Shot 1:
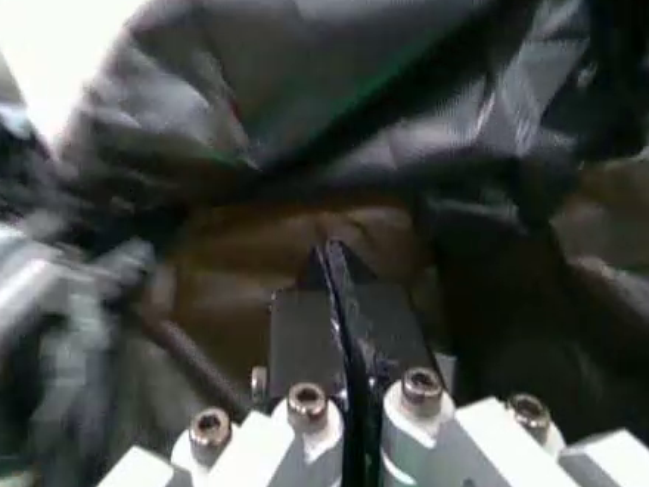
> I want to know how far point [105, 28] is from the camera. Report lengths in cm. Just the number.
49.3
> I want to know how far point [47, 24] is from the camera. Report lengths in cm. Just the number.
51.9
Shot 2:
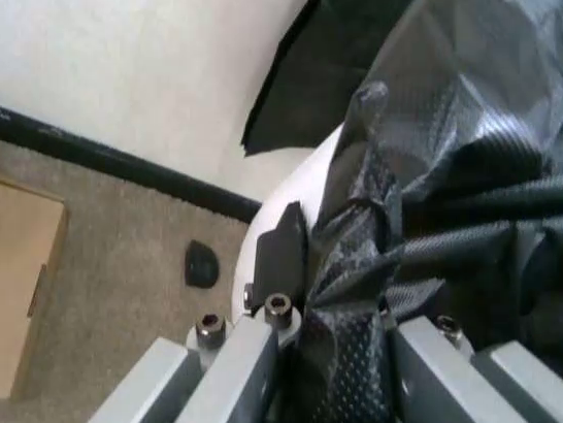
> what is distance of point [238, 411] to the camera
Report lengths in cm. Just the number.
6.7
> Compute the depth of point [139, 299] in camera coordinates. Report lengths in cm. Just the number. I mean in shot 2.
49.1
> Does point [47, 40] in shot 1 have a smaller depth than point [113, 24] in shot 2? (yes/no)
No.
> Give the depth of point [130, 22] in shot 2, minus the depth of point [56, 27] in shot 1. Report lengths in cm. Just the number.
-16.4
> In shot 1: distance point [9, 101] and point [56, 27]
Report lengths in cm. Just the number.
53.2
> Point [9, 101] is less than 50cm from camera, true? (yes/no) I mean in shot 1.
No.
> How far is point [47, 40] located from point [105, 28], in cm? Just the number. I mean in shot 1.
9.7
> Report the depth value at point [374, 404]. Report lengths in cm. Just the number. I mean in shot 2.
7.9
